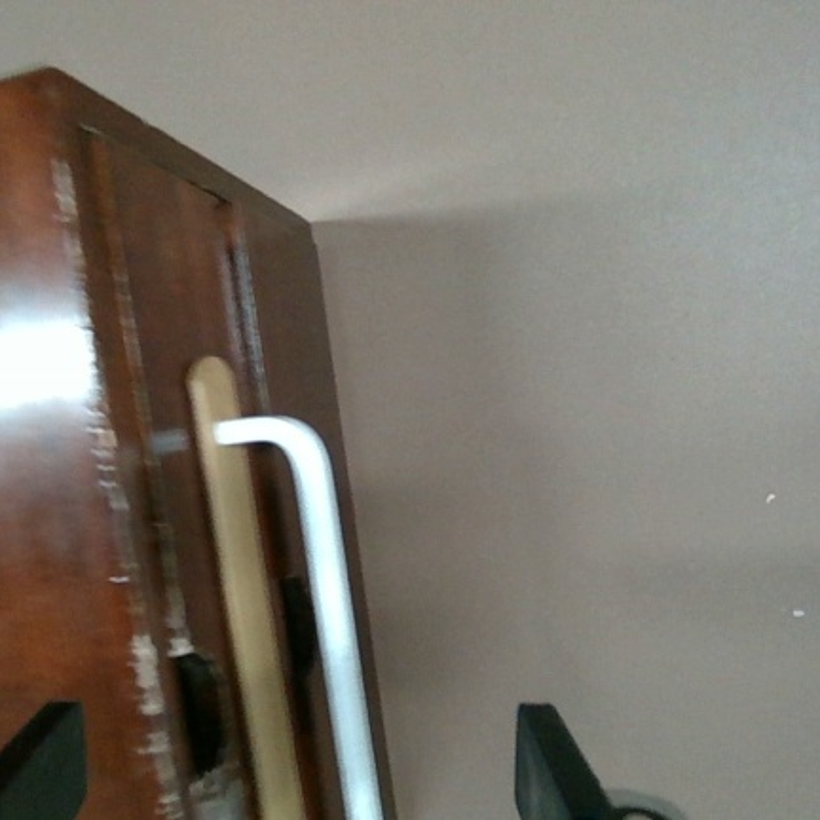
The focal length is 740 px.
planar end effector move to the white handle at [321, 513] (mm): 3 to the right / 41 up
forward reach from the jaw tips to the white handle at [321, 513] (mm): 69
